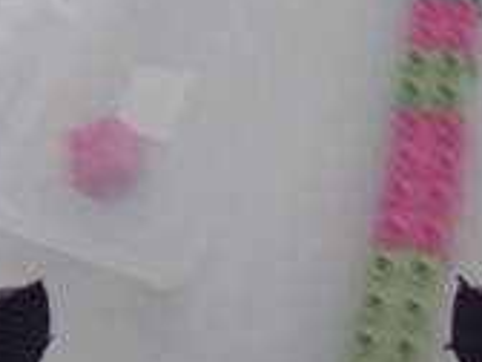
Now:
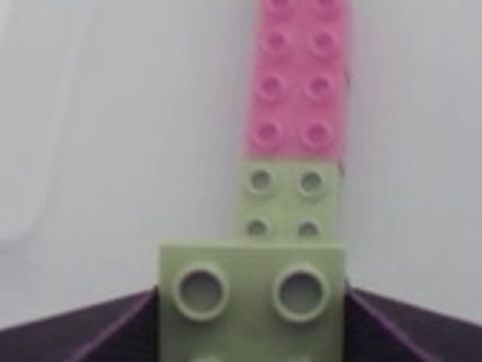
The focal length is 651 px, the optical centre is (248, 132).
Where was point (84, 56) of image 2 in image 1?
[247, 146]
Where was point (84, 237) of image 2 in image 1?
[229, 292]
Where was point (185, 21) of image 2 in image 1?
[332, 129]
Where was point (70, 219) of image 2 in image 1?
[218, 276]
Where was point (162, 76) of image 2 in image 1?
[309, 171]
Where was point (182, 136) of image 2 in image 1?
[320, 221]
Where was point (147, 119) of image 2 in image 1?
[294, 204]
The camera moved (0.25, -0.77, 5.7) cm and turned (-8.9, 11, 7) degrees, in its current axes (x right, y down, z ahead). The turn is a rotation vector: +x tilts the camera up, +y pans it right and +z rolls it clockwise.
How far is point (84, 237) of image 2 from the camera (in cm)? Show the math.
Same point in image 1: (229, 292)
Lens distortion: too large to triangulate
Depth by eye ≈ 23.7 cm
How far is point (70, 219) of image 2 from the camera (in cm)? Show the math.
Same point in image 1: (218, 276)
Lens distortion: too large to triangulate
Depth by eye ≈ 24.0 cm
